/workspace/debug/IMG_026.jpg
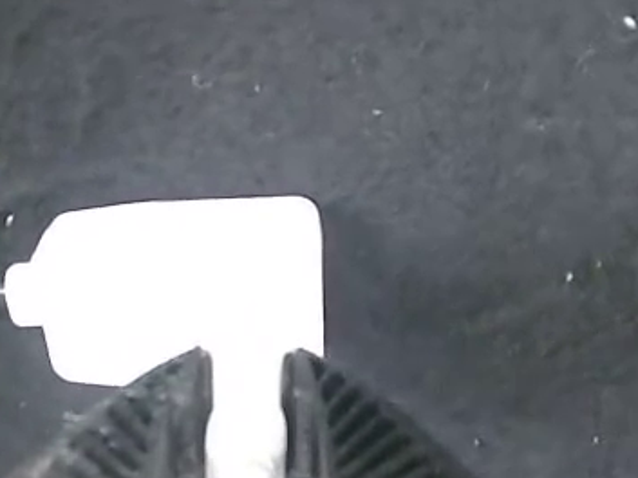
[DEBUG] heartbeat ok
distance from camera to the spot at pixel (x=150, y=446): 0.103 metres
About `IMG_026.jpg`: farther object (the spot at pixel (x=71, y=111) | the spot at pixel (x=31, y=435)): The spot at pixel (x=31, y=435)
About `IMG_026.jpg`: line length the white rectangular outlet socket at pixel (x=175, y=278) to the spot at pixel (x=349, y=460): 0.049 metres
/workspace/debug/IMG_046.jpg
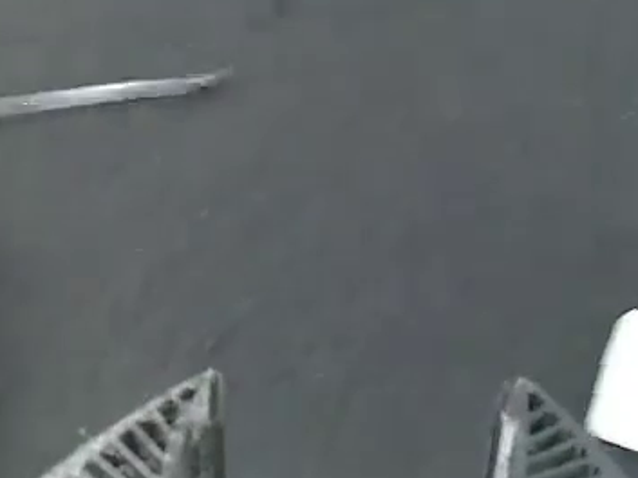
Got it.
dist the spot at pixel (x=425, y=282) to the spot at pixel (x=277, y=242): 0.059 metres
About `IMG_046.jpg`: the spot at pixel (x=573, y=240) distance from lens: 0.315 metres
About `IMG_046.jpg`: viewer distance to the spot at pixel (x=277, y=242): 0.318 metres
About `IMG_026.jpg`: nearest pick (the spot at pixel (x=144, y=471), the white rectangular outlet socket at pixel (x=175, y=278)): The spot at pixel (x=144, y=471)
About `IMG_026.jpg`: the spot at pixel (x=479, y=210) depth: 0.136 metres
